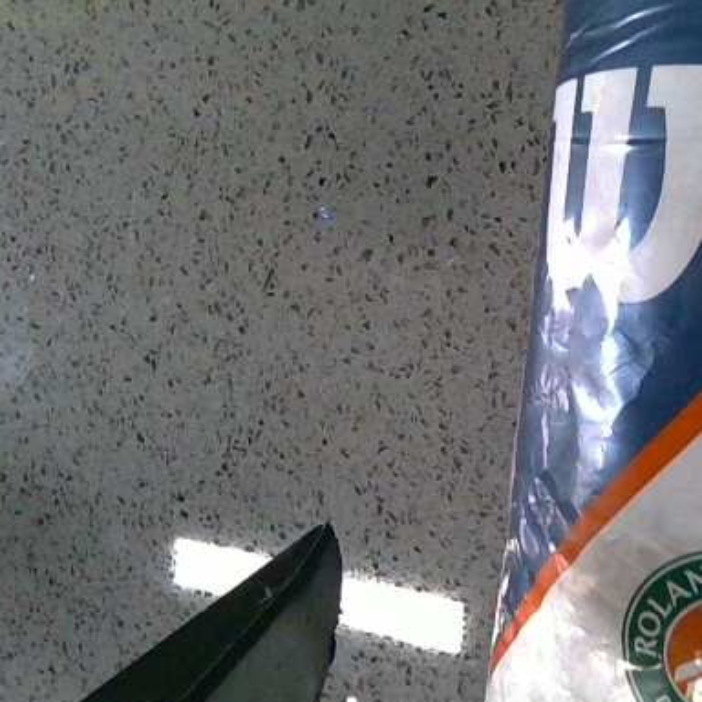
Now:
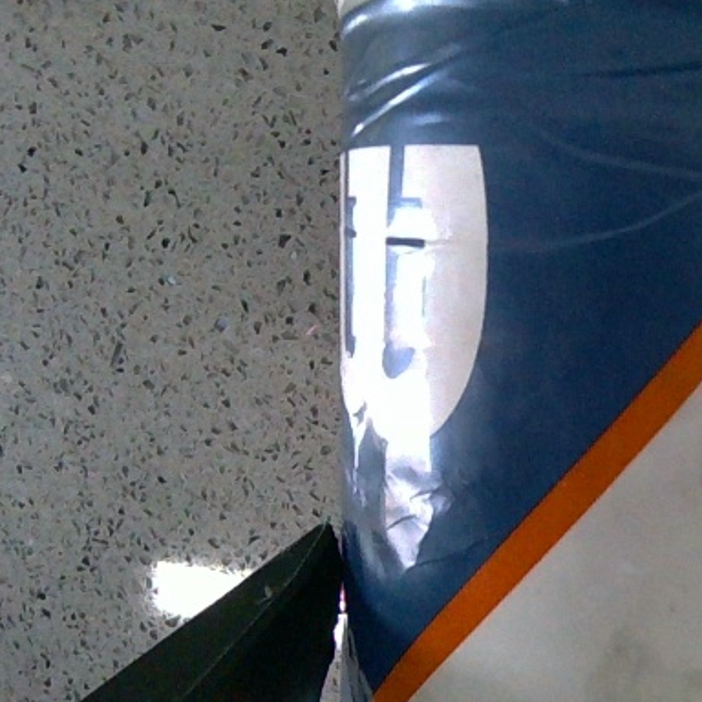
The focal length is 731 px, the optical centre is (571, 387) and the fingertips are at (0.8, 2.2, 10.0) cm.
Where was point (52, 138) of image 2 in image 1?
[225, 86]
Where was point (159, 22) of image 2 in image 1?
out of view
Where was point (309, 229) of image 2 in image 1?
[455, 171]
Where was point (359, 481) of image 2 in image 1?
[573, 342]
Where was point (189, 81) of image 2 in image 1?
[355, 39]
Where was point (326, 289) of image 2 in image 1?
[466, 225]
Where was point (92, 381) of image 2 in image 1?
[244, 304]
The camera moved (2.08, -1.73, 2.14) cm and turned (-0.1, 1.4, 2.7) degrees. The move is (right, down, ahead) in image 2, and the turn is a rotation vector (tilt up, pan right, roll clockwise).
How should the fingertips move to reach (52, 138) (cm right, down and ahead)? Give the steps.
Same point in image 1: (225, 86)
Lens distortion: small
Without the rotation = (225, 86) rotated by (0.1, -1.4, -2.7) degrees = (189, 98)
Shift in x = 189 - 52 = 137 px
Pixels from centre = 189 - 571 = -382 px
Depth = (focal length × move right - pixels from centre × move ahead) / shift = (731 × 2.08 - (-382) × 2.14) / 137 = (1520.48 - (-817.48)) / 137 = 2337.96 / 137 = 17.1 cm
Right of the camera ≈ -12.3 cm
Down from the camera ≈ -5.9 cm
From the fingertips = (right, down, depth) - fingertips = (-12.3, -5.9, 17.1) - (0.8, 2.2, 10.0) = (-13.1, -8.1, 7.1) cm
Would the fingertips close on that exact spot? no
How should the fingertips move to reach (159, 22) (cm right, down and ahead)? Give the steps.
Same point in image 1: out of view, so can't triangulate
Estimated depth ≈ 15.5 cm
Right of the camera = (x - centre x) × depth / focal length = (159 - 571) × 15.5 / 731 = -8.7 cm
Down from the camera = (y - centre y) × depth / focal length = (22 - 387) × 15.5 / 731 = -7.7 cm
From the fingertips = (right, down, depth) - fingertips = (-8.7, -7.7, 15.5) - (0.8, 2.2, 10.0) = (-9.5, -9.9, 5.5) cm
Would the fingertips close on that exact spot? no
